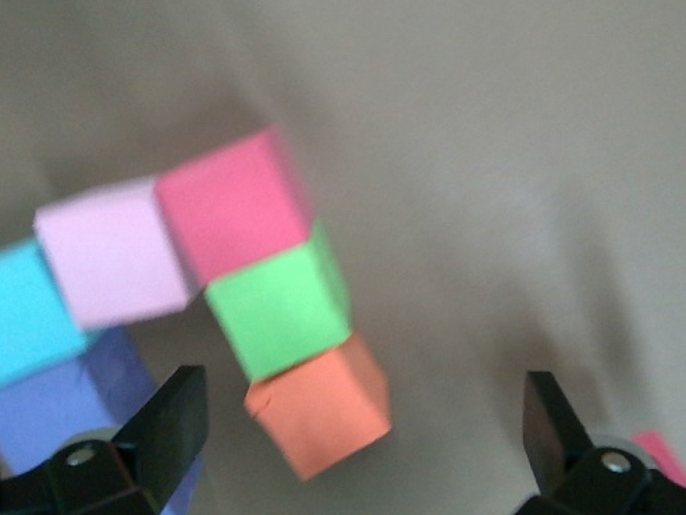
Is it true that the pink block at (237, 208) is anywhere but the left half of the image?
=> no
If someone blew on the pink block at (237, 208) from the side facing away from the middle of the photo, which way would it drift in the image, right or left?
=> right
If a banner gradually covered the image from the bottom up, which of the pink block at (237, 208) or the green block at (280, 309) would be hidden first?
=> the green block
